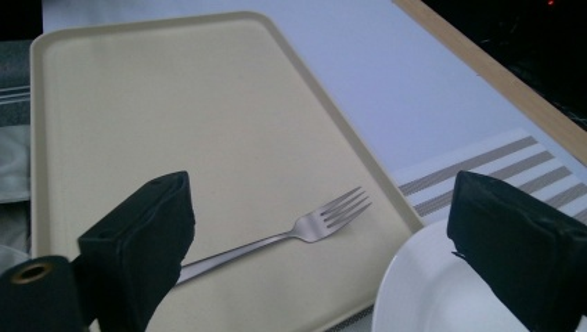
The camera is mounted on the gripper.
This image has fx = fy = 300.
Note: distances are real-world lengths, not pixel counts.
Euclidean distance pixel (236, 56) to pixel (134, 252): 33.7cm
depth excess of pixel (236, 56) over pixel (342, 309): 15.2cm
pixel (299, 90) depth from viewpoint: 34.0cm
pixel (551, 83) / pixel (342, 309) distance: 210.3cm
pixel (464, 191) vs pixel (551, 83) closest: Pixel (464, 191)
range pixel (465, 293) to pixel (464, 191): 18.0cm
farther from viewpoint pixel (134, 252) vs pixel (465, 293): Pixel (465, 293)
